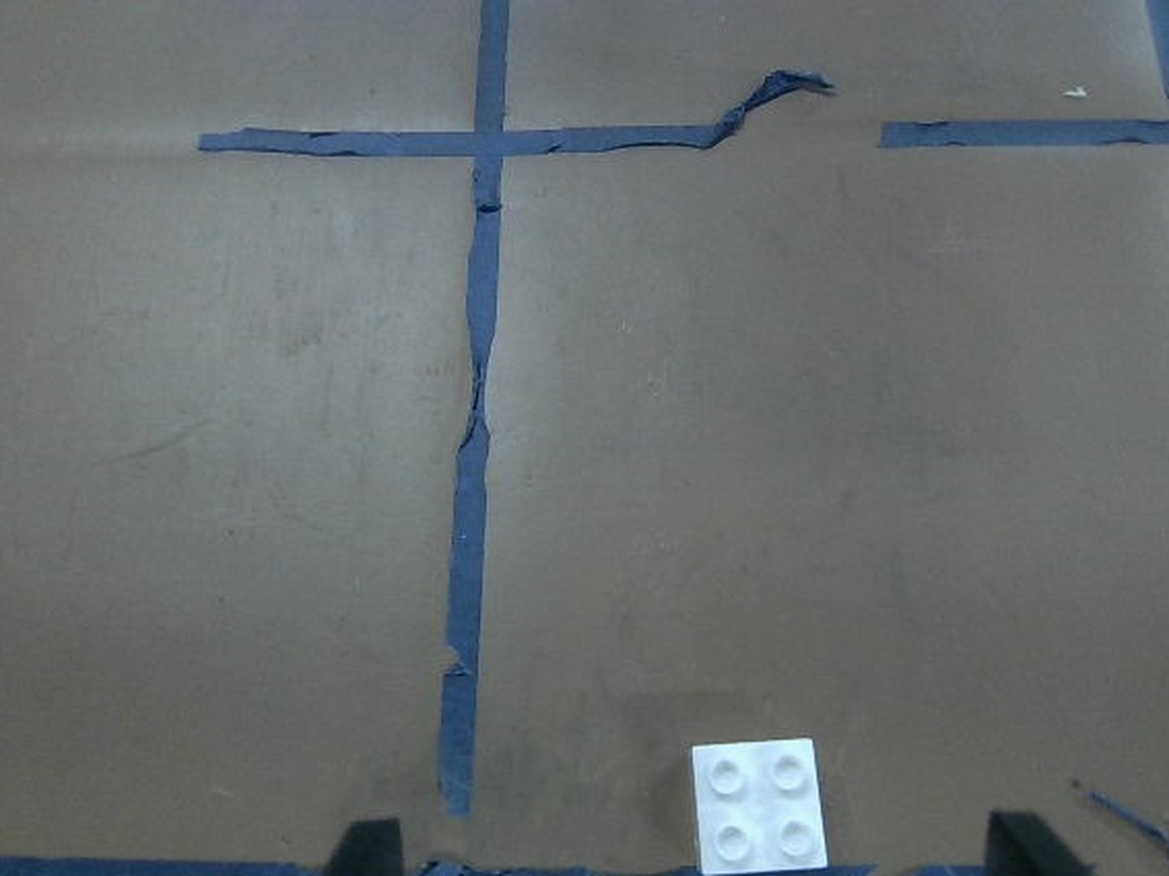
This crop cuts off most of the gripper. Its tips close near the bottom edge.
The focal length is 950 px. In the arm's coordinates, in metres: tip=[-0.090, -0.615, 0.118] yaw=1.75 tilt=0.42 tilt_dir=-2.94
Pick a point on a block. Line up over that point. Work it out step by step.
Block: pixel (759, 788)
Spot straight below the gripper: (671, 835)
Error right in the picture ≈ 0.023 m
Error up in the picture ≈ 0.012 m
Picture right, in the arm's axes = (cos(yaw), sin(yaw)) = (cos(1.75), sin(1.75)) = (-0.178, 0.984)
Picture up, in the arm's axes = (-sin(yaw), cos(yaw)) = (-0.984, -0.178)
Move = error right × picture right + error up × picture up = 0.023 × (-0.178, 0.984) + 0.012 × (-0.984, -0.178) = (-0.016, 0.020) m
New position = tip + move = (-0.090, -0.615) + (-0.016, 0.020) = (-0.106, -0.595) m
Length of the move = √((-0.016)² + 0.020²) = 0.026 m
Lined up to begin with (within 0.02 m)? 0.026 ≥ 0.02, so no
